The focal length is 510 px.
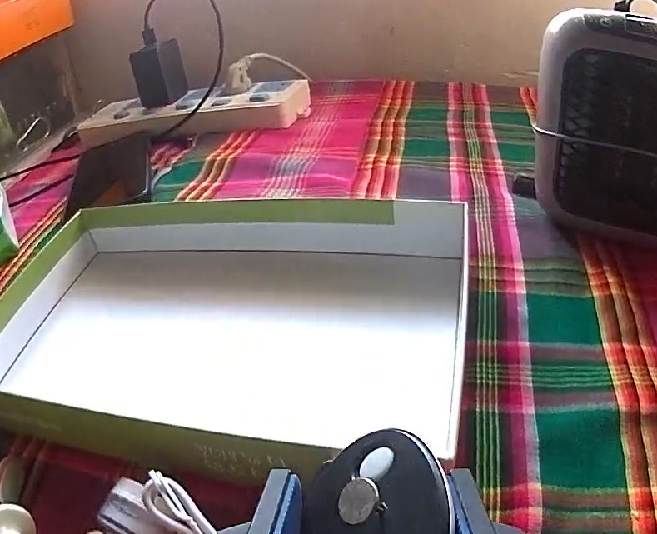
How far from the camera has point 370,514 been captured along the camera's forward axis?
101mm

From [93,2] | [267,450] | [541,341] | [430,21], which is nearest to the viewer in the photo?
[267,450]

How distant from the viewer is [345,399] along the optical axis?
8.06 inches

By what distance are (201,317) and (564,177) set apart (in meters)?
0.210

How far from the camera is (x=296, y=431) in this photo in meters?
0.196

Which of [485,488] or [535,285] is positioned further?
[535,285]

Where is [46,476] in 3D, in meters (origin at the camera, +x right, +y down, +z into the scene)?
(-0.129, 0.087, 0.191)

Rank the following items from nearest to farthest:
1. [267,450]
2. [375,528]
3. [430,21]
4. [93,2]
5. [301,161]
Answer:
[375,528]
[267,450]
[301,161]
[430,21]
[93,2]

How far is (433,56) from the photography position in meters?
0.552

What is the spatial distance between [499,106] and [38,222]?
434mm

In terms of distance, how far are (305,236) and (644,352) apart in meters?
0.186

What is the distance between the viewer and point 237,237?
0.962ft

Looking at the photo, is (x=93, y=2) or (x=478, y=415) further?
(x=93, y=2)

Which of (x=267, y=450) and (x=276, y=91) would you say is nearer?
(x=267, y=450)

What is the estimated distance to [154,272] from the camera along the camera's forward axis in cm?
29.7

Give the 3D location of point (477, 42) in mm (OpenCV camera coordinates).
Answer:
(162, -262, 529)

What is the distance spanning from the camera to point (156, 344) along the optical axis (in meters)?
0.247

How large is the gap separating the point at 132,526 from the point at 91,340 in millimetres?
135

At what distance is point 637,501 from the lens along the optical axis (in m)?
0.149

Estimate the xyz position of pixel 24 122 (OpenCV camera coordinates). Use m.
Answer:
(-0.392, -0.202, 0.565)

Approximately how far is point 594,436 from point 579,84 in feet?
0.574

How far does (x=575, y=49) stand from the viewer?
0.224m

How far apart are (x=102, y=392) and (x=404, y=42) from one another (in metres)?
0.497
